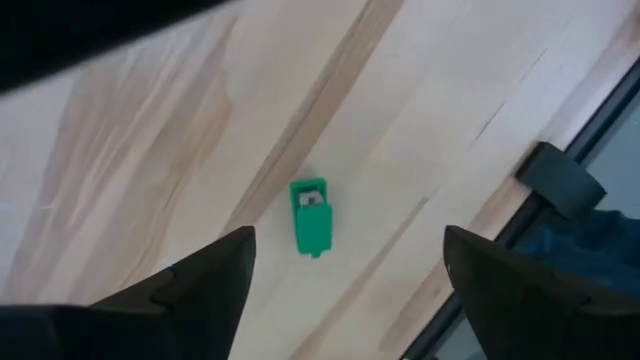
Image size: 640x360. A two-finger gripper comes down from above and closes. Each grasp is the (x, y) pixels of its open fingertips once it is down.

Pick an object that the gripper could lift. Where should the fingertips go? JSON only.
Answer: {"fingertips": [[272, 222], [348, 208]]}

